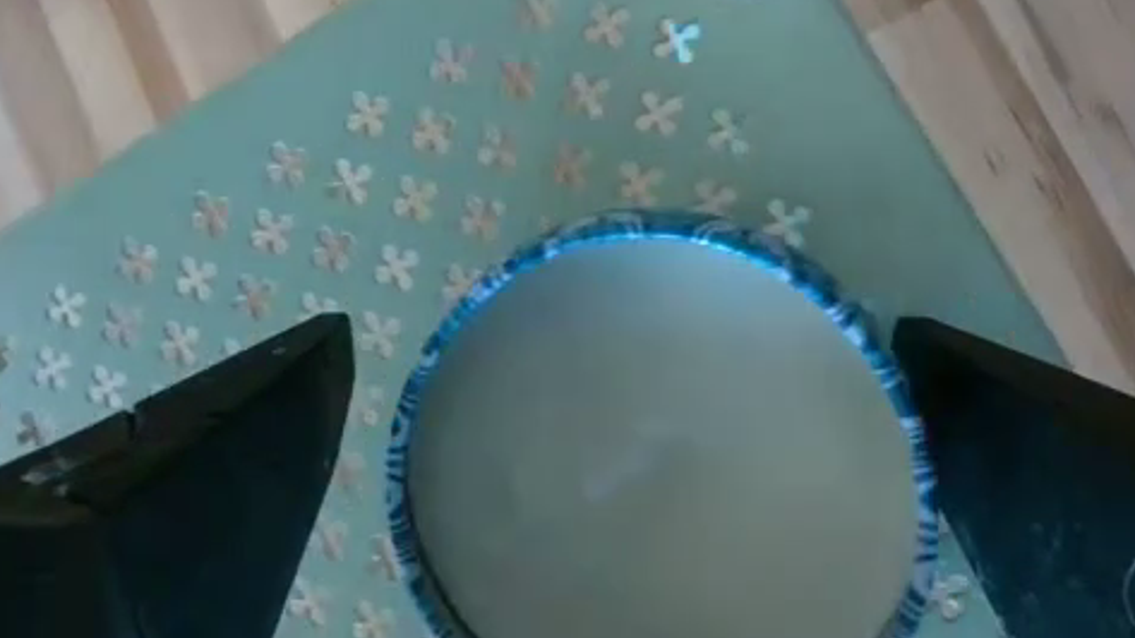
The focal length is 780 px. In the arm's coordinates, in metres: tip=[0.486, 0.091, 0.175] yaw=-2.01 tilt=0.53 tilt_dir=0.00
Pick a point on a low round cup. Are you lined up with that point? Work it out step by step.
Low round cup: pixel (653, 430)
Where the gripper would land: (631, 368)
Gap right in the picture ≈ 0.003 m
Gap up in the picture ≈ -0.009 m
Picture right, in the arm's axes = (cos(yaw), sin(yaw)) = (cos(-2.01), sin(-2.01)) = (-0.425, -0.905)
Picture up, in the arm's axes = (-sin(yaw), cos(yaw)) = (0.905, -0.425)
Move = gap right × picture right + gap up × picture up = 0.003 × (-0.425, -0.905) + (-0.009) × (0.905, -0.425) = (-0.009, 0.001) m
Goal = tip + move = (0.486, 0.091) + (-0.009, 0.001) = (0.477, 0.092) m
Length of the move = √((-0.009)² + 0.001²) = 0.009 m
Lined up (within 0.02 m)? 0.009 < 0.02, so yes
